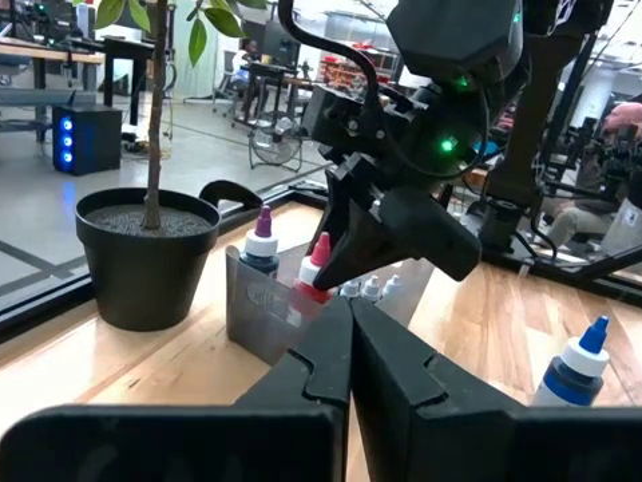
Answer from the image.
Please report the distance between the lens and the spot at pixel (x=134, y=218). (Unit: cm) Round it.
~39 centimeters.
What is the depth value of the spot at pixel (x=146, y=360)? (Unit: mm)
~324 millimeters.
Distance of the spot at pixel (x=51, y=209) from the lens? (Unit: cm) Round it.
~232 centimeters.
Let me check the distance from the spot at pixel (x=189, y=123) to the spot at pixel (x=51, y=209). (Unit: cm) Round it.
~220 centimeters.
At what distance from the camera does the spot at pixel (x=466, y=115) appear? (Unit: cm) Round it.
~28 centimeters.
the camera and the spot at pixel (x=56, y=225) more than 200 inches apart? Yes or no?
No.
